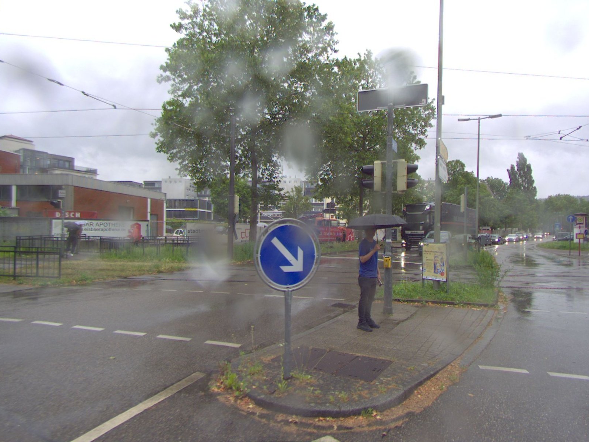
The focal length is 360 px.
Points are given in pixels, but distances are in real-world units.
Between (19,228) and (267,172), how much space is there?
49.7 ft

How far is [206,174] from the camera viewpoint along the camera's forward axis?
2655 cm

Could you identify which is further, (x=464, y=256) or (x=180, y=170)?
(x=180, y=170)

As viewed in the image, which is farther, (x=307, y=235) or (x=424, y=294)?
(x=424, y=294)

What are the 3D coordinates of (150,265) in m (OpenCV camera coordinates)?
(-5.44, 1.61, 13.55)

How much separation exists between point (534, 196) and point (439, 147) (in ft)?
92.8

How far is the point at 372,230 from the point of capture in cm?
581

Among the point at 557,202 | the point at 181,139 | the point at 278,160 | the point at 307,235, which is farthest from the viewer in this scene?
the point at 557,202

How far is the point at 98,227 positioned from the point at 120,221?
55.7 inches

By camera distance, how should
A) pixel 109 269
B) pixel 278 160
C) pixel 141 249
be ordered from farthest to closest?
1. pixel 278 160
2. pixel 141 249
3. pixel 109 269

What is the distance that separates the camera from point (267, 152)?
73.5 feet

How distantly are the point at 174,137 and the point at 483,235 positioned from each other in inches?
870

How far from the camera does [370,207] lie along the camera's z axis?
47404 millimetres

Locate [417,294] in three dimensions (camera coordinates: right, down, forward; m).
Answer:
(2.85, 1.63, 8.47)

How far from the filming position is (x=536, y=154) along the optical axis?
30728mm

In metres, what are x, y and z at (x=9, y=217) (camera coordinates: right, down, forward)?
(-16.91, -0.21, 21.22)

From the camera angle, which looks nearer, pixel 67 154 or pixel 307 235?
pixel 307 235

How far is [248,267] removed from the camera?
3.45 m

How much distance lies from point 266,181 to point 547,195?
24.1 m

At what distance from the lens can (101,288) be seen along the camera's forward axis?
36.1ft

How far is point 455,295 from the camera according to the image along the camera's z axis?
828cm

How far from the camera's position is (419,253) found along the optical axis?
8.96 meters

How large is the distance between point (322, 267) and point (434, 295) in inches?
226
